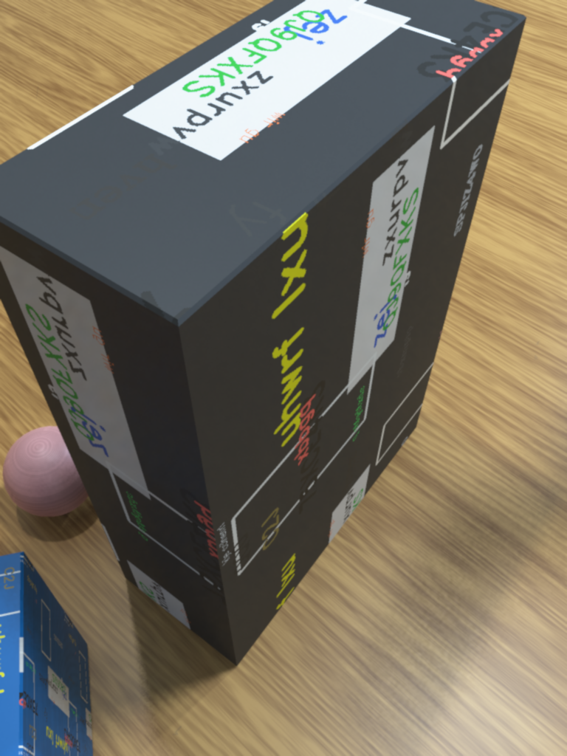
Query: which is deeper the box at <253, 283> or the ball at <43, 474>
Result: ball
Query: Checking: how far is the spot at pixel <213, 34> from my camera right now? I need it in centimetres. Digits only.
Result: 64.6
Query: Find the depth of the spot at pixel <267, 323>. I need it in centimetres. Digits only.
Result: 16.0
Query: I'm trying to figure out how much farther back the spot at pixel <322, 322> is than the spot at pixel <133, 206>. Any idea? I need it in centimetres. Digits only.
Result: 3.9
